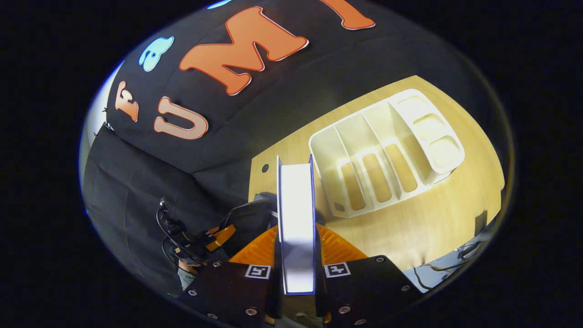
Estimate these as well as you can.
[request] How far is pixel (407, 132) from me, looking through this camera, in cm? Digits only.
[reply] 26.7
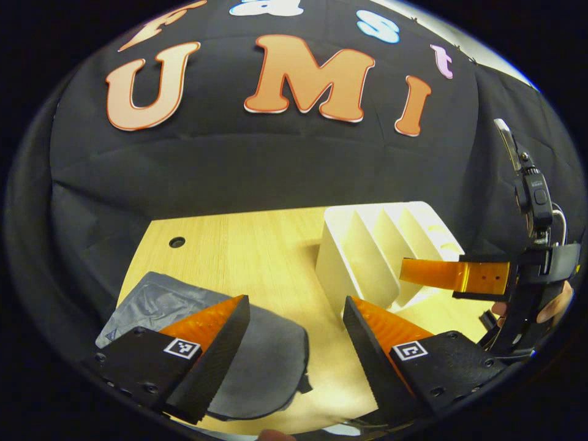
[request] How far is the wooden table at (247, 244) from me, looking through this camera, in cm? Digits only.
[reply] 58.3
